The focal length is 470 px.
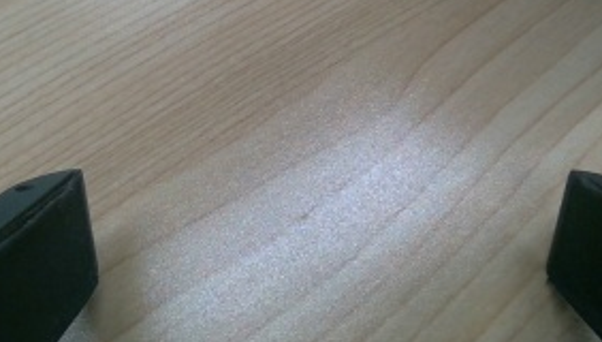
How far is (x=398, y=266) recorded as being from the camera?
0.323 ft

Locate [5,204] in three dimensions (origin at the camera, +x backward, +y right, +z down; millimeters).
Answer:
(-70, -46, 5)

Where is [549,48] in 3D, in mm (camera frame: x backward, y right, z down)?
(-124, 65, -32)

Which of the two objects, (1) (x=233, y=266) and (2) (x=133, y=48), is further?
(2) (x=133, y=48)

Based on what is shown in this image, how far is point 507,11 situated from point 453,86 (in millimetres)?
31

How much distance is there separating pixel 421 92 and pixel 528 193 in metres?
0.04

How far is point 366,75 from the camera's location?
120 millimetres

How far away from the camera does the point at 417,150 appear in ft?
0.36

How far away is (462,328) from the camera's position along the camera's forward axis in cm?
9.3

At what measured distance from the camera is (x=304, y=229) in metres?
0.10

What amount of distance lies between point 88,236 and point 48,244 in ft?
0.04

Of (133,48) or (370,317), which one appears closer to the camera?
(370,317)

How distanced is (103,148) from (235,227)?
0.04 meters

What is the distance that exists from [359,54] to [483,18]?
0.04 meters

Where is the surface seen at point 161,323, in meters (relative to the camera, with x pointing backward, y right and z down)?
(-0.093, -0.029, 0.032)

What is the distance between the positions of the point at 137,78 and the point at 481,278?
3.79 inches

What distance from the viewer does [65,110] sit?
0.383ft

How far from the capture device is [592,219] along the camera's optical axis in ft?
0.25

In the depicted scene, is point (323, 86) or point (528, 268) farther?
point (323, 86)

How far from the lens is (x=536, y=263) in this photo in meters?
0.10

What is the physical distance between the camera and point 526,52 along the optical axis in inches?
4.86
